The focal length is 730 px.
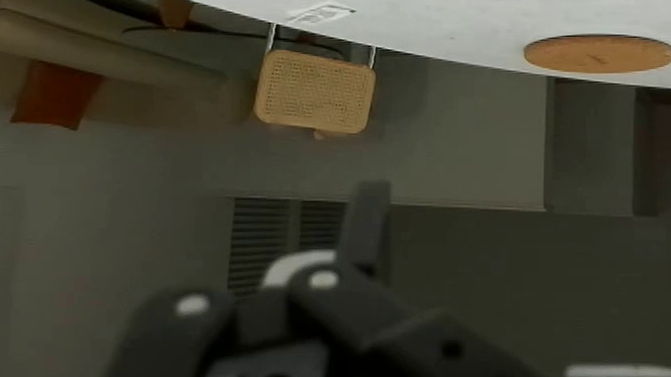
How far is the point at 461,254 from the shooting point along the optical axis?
6871 millimetres

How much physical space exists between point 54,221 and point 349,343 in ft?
17.846

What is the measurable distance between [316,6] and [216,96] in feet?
14.020

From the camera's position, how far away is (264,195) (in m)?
6.151

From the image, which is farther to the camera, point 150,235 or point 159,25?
point 150,235

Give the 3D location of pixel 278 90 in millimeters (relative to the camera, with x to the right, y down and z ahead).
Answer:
(-210, -371, 2786)

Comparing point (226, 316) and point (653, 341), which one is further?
point (653, 341)

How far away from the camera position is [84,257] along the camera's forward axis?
17.493 ft

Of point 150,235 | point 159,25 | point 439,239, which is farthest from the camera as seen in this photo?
point 439,239

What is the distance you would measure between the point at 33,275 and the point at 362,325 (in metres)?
5.443

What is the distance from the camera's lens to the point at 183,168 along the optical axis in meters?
5.773

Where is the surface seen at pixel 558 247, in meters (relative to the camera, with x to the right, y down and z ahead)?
(2.036, 0.551, 6.551)

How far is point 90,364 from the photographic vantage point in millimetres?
5375

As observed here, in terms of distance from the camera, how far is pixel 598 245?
6.435 m

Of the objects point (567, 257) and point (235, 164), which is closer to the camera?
point (235, 164)

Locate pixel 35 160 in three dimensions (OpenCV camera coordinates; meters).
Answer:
(-1.924, -0.201, 5.126)

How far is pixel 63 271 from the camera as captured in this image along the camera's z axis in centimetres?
526.0

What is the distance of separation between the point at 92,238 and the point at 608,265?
4.198 m

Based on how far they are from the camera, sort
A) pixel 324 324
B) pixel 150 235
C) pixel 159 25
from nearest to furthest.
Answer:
1. pixel 324 324
2. pixel 159 25
3. pixel 150 235

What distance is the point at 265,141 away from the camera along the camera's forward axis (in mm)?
6107

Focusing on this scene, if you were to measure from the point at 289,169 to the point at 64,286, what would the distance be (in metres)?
1.862

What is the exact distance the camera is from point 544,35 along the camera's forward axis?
847mm

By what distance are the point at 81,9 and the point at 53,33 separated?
0.205 metres
